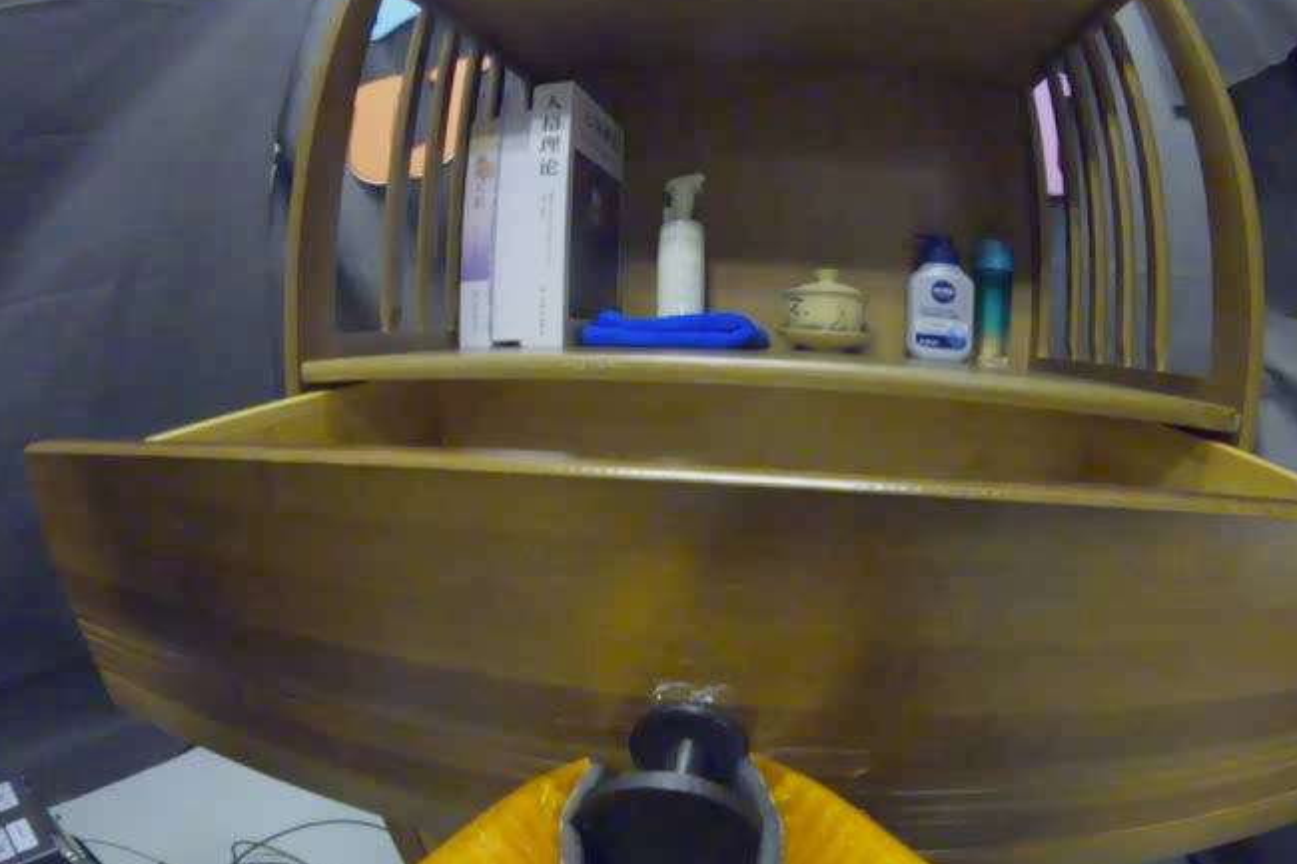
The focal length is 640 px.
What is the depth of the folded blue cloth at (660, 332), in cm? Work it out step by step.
Physical span ≈ 15.0 cm
Endpoints: (577, 332), (767, 332)
Span in the image = 767 - 577 = 190 px
Distance = focal length × physical span / span in the image = 640 × 15.0 / 190 = 50.5 cm
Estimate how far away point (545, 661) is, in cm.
13.7
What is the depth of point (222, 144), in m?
0.761
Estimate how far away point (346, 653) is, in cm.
14.4
